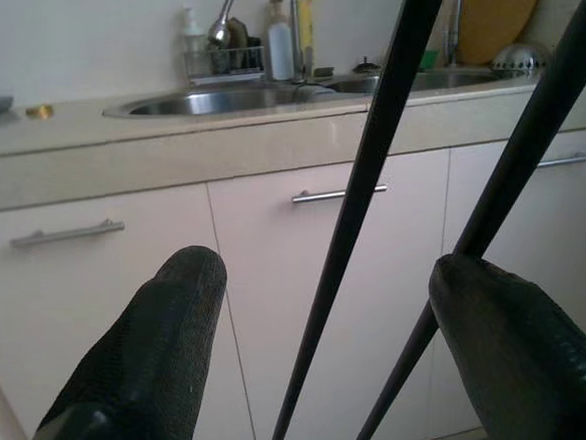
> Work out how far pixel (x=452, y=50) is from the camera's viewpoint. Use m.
Pixel (x=452, y=50) sits about 1.070 metres away.
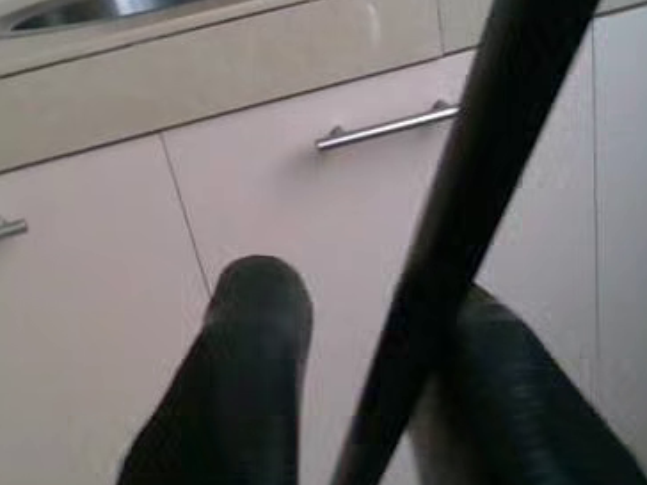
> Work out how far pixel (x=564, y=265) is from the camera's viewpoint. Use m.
Pixel (x=564, y=265) sits about 0.715 metres away.
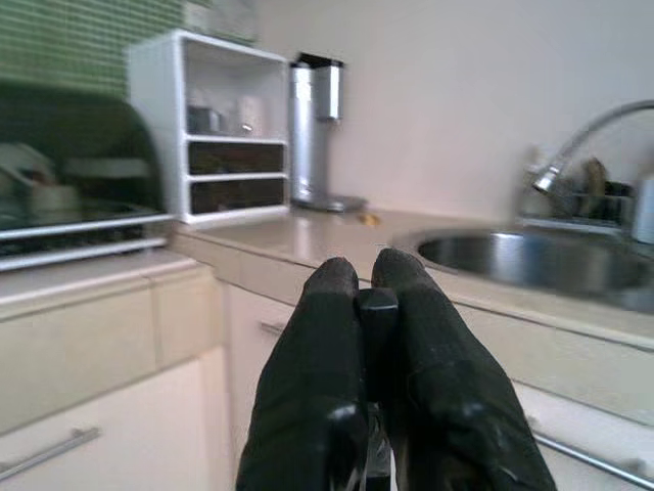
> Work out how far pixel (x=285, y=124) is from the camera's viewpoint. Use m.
Pixel (x=285, y=124) sits about 1.054 metres away.
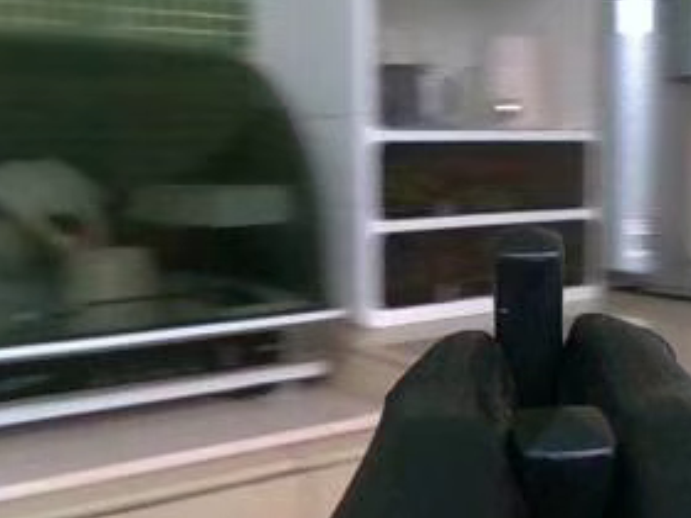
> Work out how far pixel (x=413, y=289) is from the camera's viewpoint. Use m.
Pixel (x=413, y=289) sits about 0.957 metres away.
